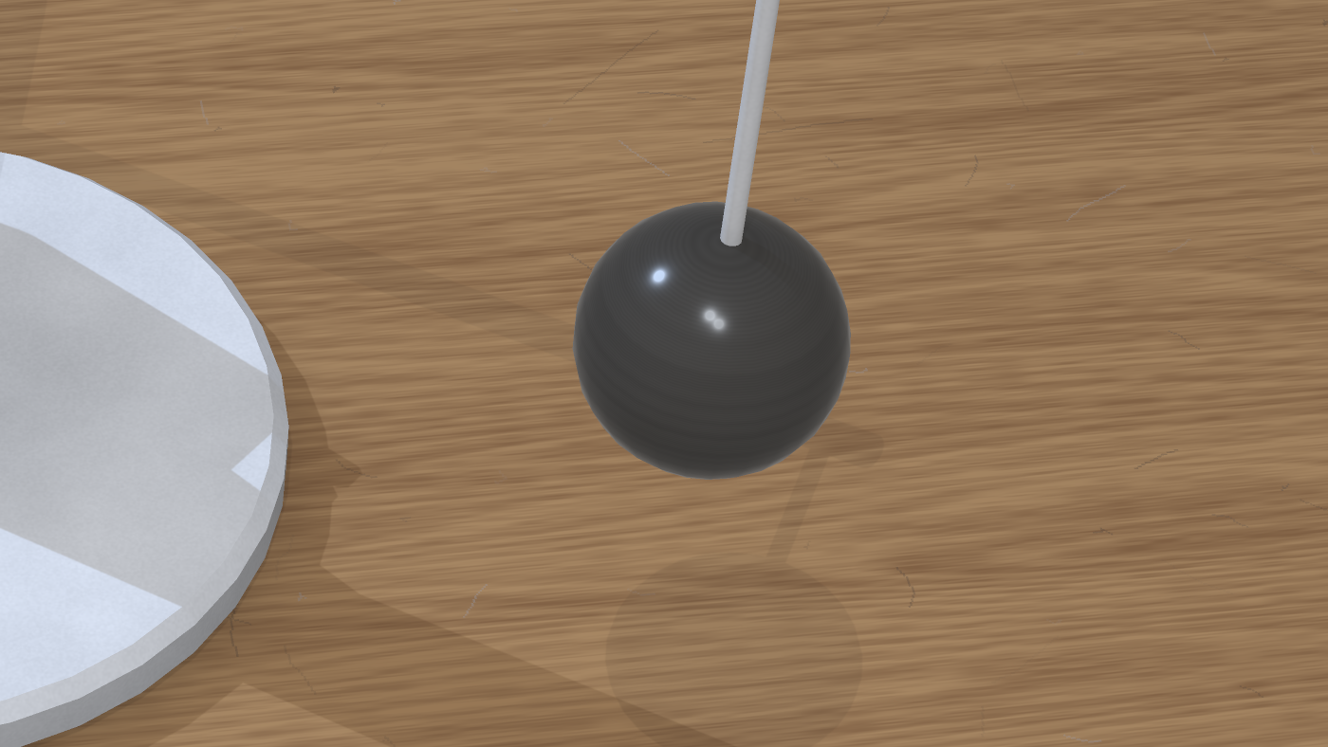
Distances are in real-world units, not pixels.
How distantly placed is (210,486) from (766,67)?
234mm

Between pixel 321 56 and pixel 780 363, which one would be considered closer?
pixel 780 363

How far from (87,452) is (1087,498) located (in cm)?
19.8

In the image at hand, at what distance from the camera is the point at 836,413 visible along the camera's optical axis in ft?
2.934

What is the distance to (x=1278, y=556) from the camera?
0.879 metres

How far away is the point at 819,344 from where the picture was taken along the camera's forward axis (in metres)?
0.672

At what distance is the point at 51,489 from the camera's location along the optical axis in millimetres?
841

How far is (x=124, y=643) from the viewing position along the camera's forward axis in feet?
2.680

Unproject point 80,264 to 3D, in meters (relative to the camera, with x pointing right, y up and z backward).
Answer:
(-0.116, 0.022, -0.883)

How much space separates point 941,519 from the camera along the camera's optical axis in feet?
2.879

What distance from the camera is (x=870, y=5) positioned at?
0.981 meters

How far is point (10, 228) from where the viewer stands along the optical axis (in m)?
0.888

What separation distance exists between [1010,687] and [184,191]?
204 millimetres

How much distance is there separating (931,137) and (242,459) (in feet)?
0.604

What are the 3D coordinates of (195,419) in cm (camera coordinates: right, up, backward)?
(-9.0, -0.9, -85.7)

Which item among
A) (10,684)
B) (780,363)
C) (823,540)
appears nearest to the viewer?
(780,363)

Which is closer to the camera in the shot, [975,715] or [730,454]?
[730,454]
